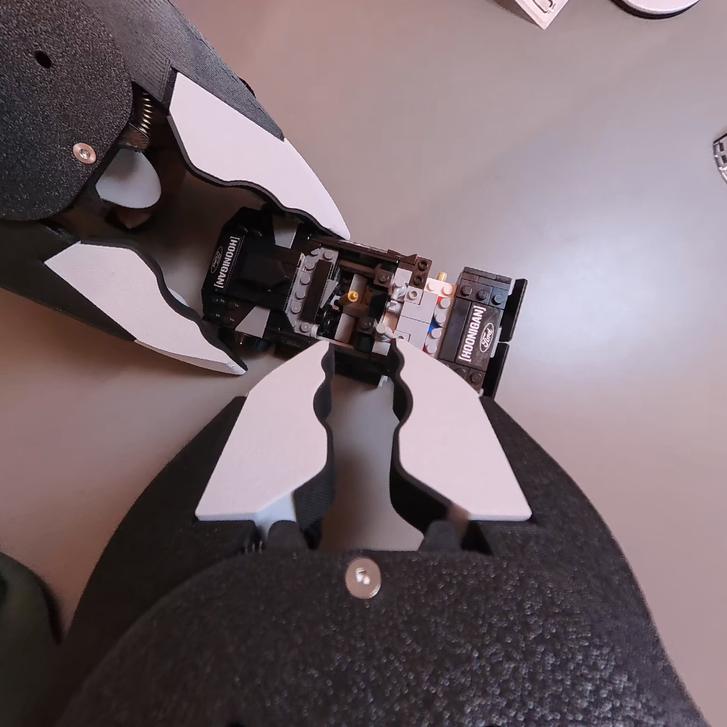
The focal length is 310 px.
### What depth does the camera see the point at (55, 522) at?
188 millimetres

### Quick one: depth of the point at (223, 348)?
162 millimetres

### depth of the point at (474, 118)
185 millimetres

### I'd like the distance from the camera to the point at (546, 212).
179 millimetres

### From where this photo was taken, how far away is the point at (632, 409)?
169 millimetres

### need distance the point at (474, 118) to the point at (452, 150)
23 millimetres

### Estimate depth: the point at (452, 150).
185 millimetres

### Distance, the point at (55, 522) to the point at (433, 76)?
360 millimetres

